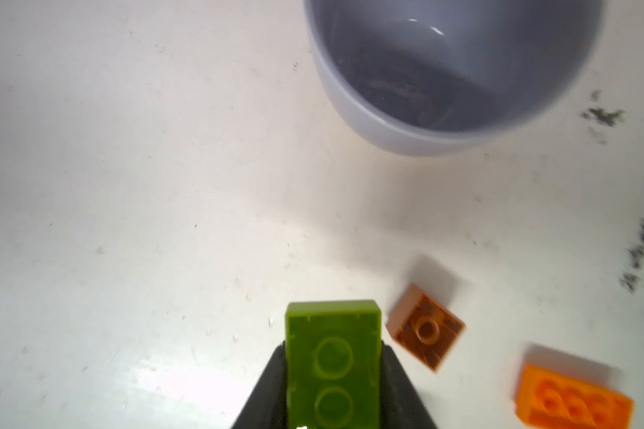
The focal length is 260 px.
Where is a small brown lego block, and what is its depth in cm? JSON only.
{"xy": [424, 327], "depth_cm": 15.3}
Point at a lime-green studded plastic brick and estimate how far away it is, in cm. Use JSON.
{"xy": [333, 332], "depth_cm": 8.6}
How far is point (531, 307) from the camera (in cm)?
17.5
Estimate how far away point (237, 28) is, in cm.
17.5
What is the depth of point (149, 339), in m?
0.167
